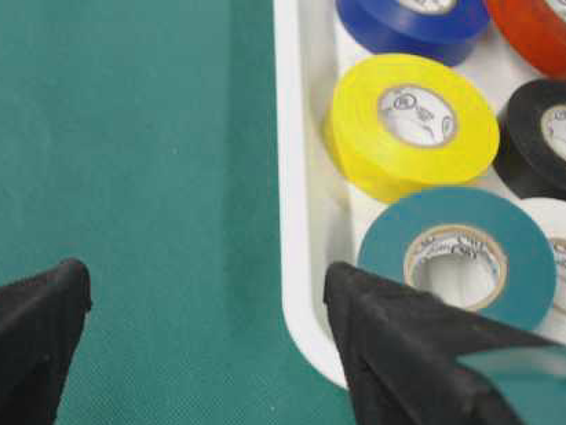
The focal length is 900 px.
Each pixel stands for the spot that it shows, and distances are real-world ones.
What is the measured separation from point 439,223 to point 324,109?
0.093 m

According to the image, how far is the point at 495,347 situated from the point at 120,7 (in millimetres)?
344

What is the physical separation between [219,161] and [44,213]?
7.7 cm

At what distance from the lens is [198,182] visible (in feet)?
1.202

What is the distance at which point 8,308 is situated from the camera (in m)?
0.118

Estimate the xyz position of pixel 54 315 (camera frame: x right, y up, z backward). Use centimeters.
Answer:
(-3.4, -1.6, -13.3)

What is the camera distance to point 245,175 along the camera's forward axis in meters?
0.374

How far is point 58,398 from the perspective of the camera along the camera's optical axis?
0.139 metres

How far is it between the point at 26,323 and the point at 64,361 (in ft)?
0.079

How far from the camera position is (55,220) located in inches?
13.32

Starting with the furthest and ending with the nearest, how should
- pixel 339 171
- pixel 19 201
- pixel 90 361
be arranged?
1. pixel 339 171
2. pixel 19 201
3. pixel 90 361

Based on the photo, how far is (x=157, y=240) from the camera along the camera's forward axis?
0.345m

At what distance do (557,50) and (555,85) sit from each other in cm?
1.8

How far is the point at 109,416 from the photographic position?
11.73 inches

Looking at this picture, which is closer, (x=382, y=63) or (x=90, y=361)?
(x=90, y=361)

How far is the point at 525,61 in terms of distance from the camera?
18.15 inches

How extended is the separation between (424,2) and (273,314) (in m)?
0.203

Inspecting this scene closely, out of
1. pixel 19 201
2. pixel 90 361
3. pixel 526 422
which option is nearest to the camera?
pixel 526 422

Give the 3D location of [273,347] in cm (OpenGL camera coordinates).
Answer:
(-0.4, -5.0, -33.0)

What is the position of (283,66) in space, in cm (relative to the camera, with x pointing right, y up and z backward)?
(0.0, 5.9, -36.3)

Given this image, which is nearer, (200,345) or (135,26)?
(200,345)

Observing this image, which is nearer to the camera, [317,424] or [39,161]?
[317,424]

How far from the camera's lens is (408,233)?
33.9cm
